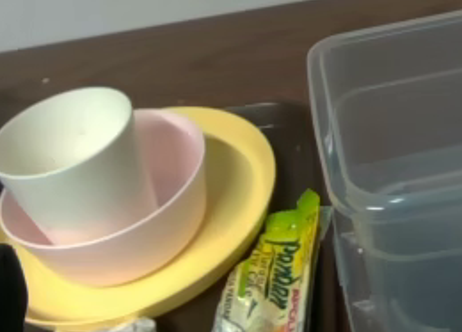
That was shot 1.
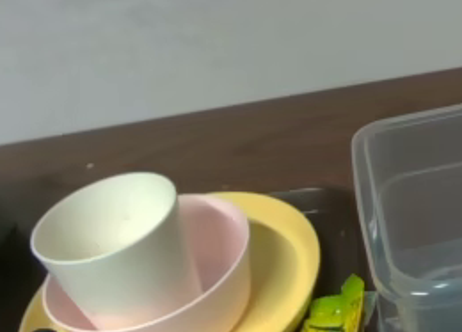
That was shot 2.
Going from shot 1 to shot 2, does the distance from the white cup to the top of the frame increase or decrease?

increase

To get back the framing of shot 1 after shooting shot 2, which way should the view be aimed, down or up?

down

